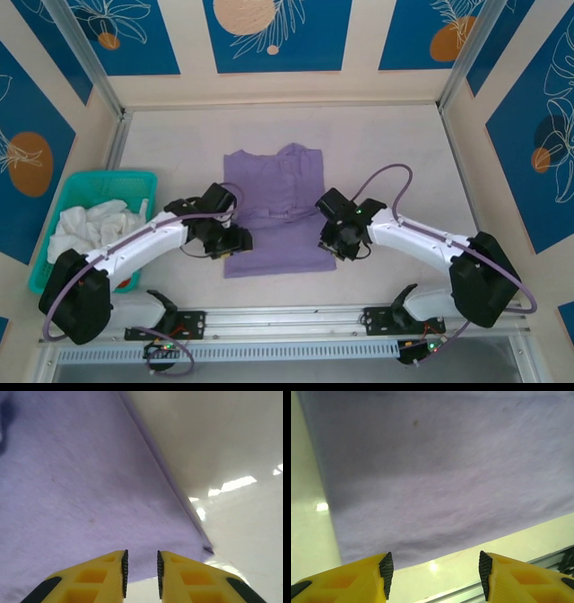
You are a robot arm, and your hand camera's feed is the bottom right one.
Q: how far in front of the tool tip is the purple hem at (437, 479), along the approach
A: I'd say 7.1 centimetres.
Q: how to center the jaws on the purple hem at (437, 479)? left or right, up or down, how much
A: 0.2 centimetres right and 2.1 centimetres up, then it's aligned.
